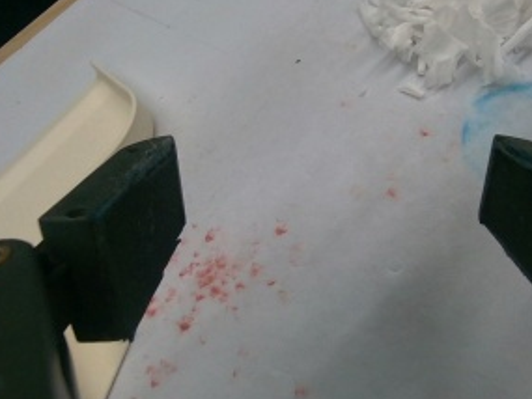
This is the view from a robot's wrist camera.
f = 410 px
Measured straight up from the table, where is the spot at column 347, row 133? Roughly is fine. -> 0cm
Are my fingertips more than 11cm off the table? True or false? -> false
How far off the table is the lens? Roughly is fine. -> 13cm
